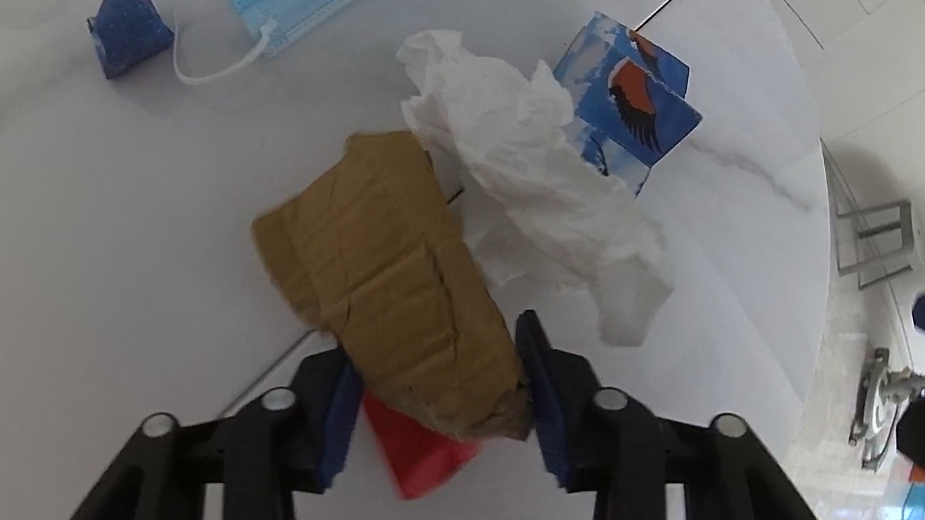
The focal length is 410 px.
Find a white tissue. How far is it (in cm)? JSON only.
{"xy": [531, 164], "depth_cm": 8.9}
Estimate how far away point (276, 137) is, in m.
0.14
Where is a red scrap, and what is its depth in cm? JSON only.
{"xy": [422, 458], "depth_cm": 10.5}
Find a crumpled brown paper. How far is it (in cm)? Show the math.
Pixel: (382, 284)
Endpoints: (332, 336), (479, 268)
Size in pixels = sqrt((479 - 332)^2 + (336 - 268)^2) = 162 px
Physical size ≈ 3.5 cm
Depth = focal length * physical size / size in pixels = 410 * 3.5 / 162 = 8.9 cm
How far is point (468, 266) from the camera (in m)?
0.09
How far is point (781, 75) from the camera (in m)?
0.21
